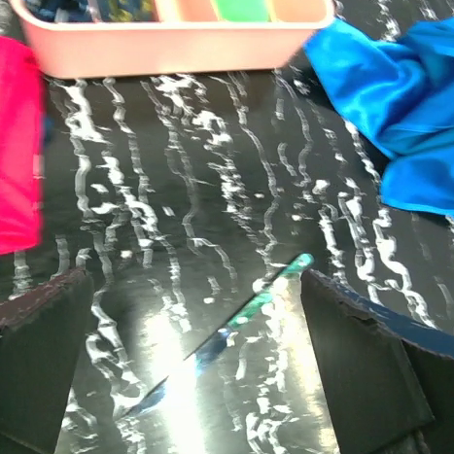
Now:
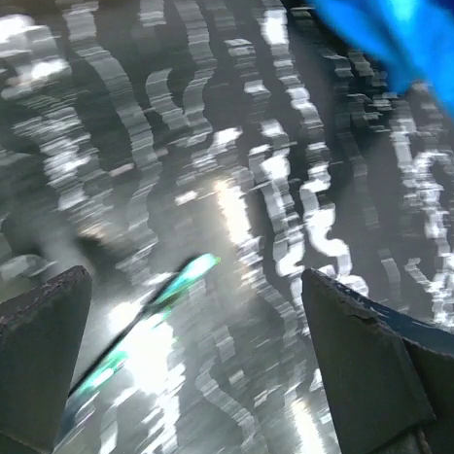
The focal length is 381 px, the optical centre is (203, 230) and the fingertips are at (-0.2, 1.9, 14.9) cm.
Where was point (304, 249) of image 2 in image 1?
[374, 264]
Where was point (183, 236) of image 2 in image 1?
[294, 240]
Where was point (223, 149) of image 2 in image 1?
[317, 192]
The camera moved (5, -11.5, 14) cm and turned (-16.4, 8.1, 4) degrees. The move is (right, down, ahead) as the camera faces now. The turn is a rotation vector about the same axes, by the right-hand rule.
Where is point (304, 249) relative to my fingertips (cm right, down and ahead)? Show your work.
In image 1: (374, 264)
Lens distortion: small
Corrected for the turn = (374, 264) rotated by (16.4, -8.1, -4) degrees = (313, 145)
Parallax in y = 145 − 249 = -104 px
Pixels from centre = 145 − 230 = -85 px
Depth = (focal length × move down − pixels from centre × move ahead) / parallax = (381 × (-11.5) − (-85) × 14) / (-104) = (-4381.5 − (-1190)) / (-104) = -3191.5 / (-104) = 30.7 cm
Right of the camera = (x − centre x) × depth / focal length = (304 − 203) × 30.7 / 381 = 8.1 cm
Down from the camera = (y − centre y) × depth / focal length = (249 − 230) × 30.7 / 381 = 1.5 cm
Offset = (right, down, depth) − fingertips = (8.1, 1.5, 30.7) − (-0.2, 1.9, 14.9) = (8.3, -0.4, 15.8) cm
Between the fingers? no
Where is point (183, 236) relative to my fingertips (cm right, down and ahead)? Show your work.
In image 1: (294, 240)
Lens distortion: small
Corrected for the turn = (294, 240) rotated by (16.4, -8.1, -4) degrees = (237, 125)
Parallax in y = 125 − 236 = -111 px
Pixels from centre = 125 − 230 = -105 px
Depth = (focal length × move down − pixels from centre × move ahead) / parallax = (381 × (-11.5) − (-105) × 14) / (-111) = (-4381.5 − (-1470)) / (-111) = -2911.5 / (-111) = 26.2 cm
Right of the camera = (x − centre x) × depth / focal length = (183 − 203) × 26.2 / 381 = -1.4 cm
Down from the camera = (y − centre y) × depth / focal length = (236 − 230) × 26.2 / 381 = 0.4 cm
Offset = (right, down, depth) − fingertips = (-1.4, 0.4, 26.2) − (-0.2, 1.9, 14.9) = (-1.2, -1.5, 11.3) cm
Between the fingers? no
